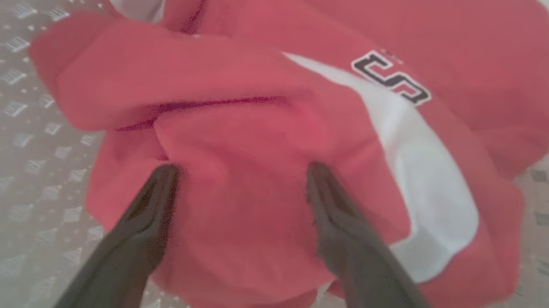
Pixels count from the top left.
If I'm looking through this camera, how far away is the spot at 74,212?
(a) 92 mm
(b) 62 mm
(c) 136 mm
(c)
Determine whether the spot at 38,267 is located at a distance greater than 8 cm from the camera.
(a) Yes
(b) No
(a)
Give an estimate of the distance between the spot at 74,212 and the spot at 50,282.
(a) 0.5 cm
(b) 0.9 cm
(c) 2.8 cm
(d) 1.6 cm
(c)
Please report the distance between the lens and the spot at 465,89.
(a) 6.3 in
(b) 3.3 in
(a)
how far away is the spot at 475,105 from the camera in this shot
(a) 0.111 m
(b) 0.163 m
(b)
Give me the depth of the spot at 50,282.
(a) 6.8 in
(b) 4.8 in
(b)
